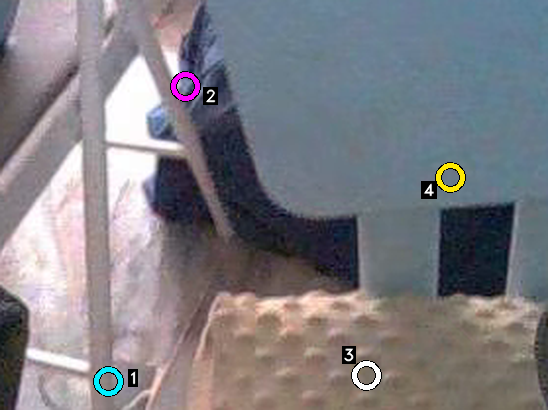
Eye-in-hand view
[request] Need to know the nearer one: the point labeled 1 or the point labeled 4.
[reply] The point labeled 4.
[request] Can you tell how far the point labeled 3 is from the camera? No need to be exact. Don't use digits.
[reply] Seventeen inches.
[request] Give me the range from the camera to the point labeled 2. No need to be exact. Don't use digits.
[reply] Forty-seven inches.
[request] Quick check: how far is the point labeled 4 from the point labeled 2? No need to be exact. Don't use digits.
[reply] Thirty-two inches.
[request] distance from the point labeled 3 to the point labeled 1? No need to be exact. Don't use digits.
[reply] Fifteen inches.
